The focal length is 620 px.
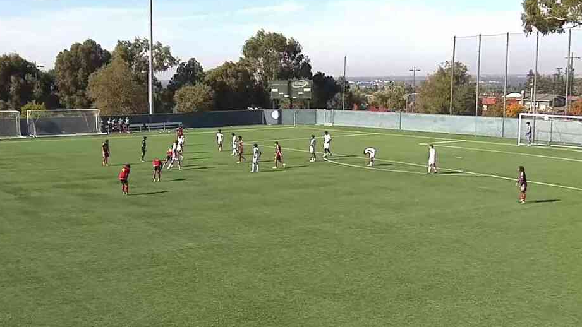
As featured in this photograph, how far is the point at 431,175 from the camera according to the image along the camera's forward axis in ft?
115

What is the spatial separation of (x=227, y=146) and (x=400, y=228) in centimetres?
3202

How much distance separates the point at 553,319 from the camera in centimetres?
1302

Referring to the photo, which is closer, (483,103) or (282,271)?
(282,271)

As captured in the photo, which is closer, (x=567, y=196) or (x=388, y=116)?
(x=567, y=196)

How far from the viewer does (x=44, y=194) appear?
27747mm

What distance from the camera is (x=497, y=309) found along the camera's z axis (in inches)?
539

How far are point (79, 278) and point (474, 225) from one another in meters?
13.6

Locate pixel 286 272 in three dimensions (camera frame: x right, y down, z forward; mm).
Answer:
(-121, 2841, 16332)

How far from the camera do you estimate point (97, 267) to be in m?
16.3

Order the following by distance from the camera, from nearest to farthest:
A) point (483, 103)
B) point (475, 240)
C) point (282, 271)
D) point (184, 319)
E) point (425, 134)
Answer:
point (184, 319) < point (282, 271) < point (475, 240) < point (425, 134) < point (483, 103)

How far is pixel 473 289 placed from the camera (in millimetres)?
15048

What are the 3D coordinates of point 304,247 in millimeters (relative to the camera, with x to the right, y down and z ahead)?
(413, 2544, 18921)

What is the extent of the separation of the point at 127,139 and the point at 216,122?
19687mm

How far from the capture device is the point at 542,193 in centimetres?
2944

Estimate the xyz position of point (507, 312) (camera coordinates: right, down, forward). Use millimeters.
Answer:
(4563, 3137, 13476)

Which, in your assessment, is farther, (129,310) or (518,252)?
(518,252)

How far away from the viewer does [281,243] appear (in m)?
19.4

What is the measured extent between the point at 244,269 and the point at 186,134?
49790mm

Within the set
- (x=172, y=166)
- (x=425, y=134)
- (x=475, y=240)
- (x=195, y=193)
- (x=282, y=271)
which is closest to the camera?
(x=282, y=271)

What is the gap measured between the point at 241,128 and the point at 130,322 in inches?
2468

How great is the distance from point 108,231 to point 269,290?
26.1 feet

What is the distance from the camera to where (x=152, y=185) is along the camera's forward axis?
3052cm
